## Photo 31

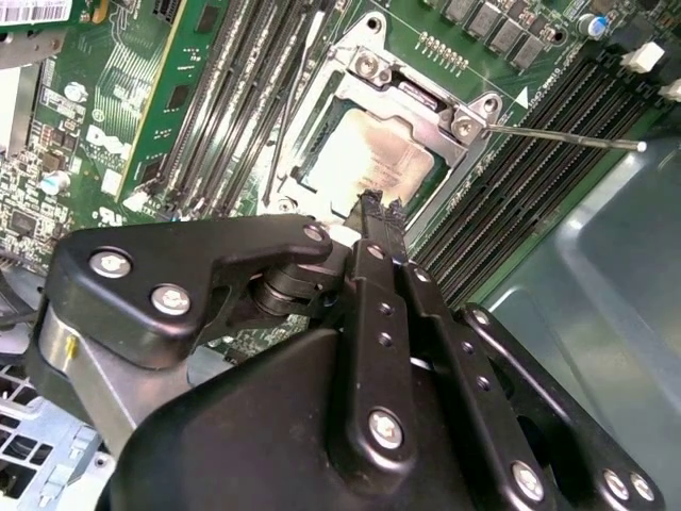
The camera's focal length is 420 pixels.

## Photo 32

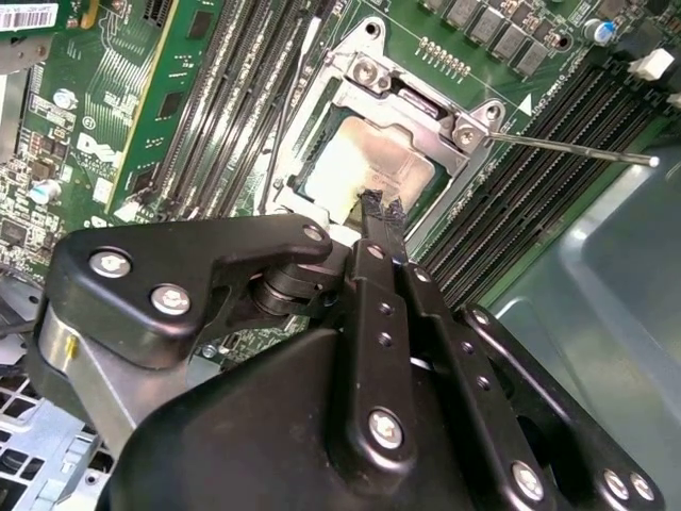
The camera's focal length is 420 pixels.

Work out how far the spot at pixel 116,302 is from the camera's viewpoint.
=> 2.5 inches
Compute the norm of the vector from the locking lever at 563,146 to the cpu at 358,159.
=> 2.9 inches
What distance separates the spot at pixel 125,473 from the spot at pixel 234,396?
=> 0.7 inches
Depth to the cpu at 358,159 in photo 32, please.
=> 6.6 inches
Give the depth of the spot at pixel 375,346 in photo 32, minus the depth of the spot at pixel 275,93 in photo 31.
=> -3.5 inches
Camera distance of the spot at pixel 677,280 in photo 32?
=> 5.5 inches
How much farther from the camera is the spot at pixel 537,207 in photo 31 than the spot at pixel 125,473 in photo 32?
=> 5.6 inches
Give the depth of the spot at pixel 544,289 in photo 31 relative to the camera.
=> 7.4 inches
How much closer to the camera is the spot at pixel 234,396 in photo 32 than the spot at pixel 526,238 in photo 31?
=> 5.4 inches
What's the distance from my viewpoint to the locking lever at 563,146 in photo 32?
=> 4.9 inches
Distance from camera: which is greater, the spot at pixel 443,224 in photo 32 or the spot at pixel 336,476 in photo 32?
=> the spot at pixel 443,224 in photo 32
